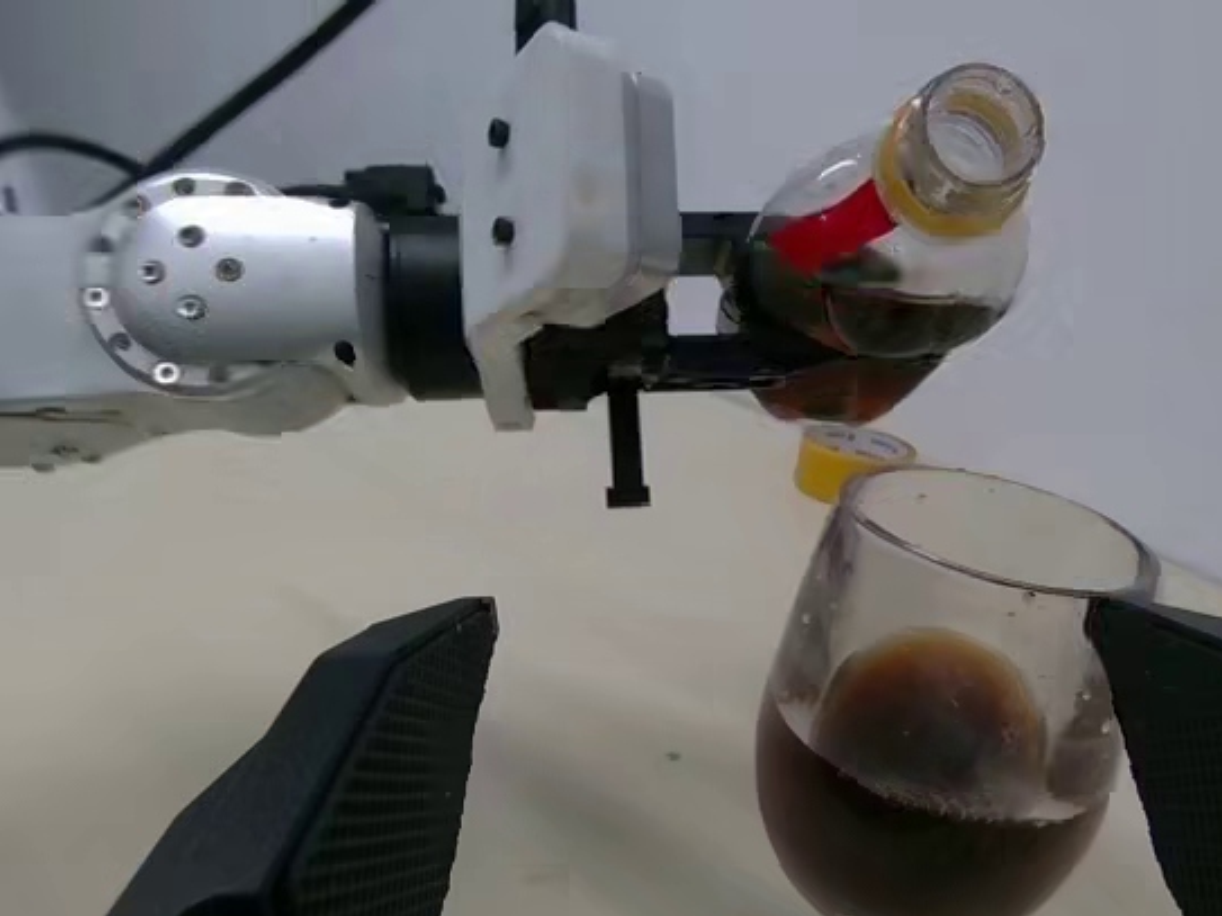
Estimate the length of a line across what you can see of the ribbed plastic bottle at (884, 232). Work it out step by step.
Actual size ≈ 5.2 cm
Edge pixels: (823, 157), (971, 339)
Size in the image = sqrt((971 - 823)^2 + (339 - 157)^2) = 235 px
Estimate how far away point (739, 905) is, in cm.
28.7
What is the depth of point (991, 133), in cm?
16.2
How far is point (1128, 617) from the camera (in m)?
0.097
